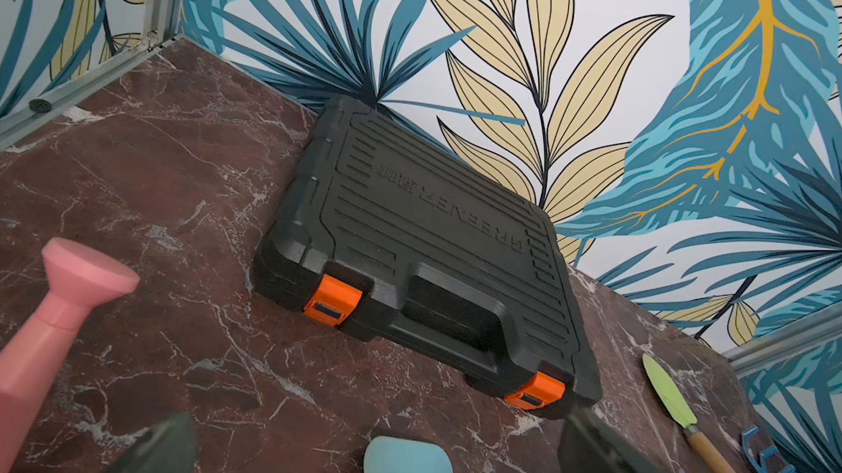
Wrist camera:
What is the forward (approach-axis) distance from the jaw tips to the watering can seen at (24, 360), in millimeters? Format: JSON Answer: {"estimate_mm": 63}
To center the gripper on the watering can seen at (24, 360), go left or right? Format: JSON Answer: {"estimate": "left"}
